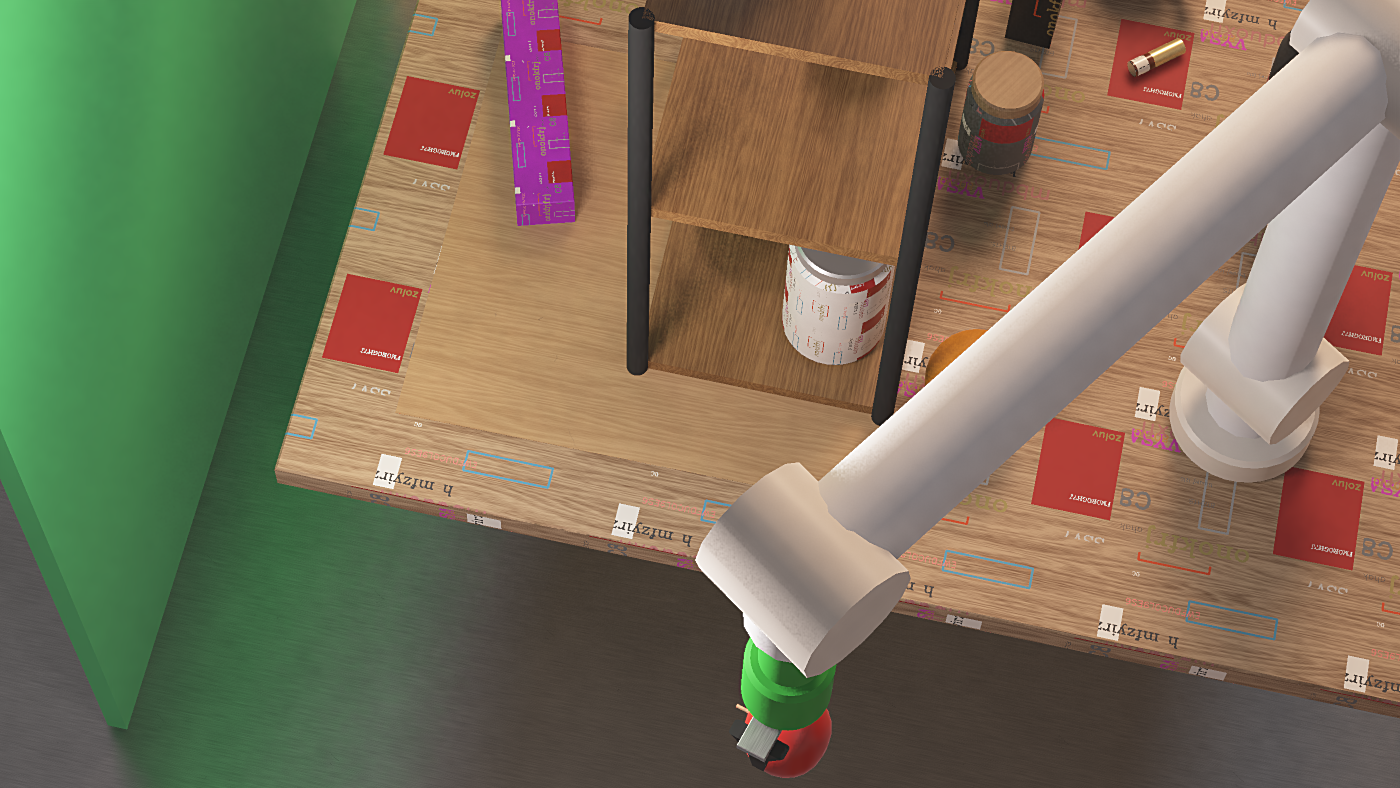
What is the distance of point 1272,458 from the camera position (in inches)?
96.30

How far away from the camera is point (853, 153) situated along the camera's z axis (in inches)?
90.22

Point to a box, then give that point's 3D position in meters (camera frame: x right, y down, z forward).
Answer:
(537, 112), at (-0.134, -0.232, 2.565)

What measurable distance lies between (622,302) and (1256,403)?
0.520 meters

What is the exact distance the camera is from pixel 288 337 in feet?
10.888

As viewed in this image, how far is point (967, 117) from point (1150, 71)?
0.645 feet

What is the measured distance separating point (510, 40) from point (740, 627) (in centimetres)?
82.2

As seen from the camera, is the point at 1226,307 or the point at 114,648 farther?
the point at 114,648

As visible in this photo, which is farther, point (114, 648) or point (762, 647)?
point (114, 648)

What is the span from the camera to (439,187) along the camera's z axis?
2574 mm

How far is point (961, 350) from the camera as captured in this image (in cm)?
243.7

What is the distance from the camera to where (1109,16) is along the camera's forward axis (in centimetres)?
266.2

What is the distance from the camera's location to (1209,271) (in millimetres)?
1918

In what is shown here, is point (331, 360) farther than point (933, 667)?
No

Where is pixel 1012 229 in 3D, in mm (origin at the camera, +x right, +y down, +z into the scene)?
(258, -136, 2570)

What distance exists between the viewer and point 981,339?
1895 mm

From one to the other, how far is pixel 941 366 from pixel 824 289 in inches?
4.95

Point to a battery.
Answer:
(1156, 57)

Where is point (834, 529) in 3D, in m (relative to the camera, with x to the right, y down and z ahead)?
(0.079, 0.080, 1.835)
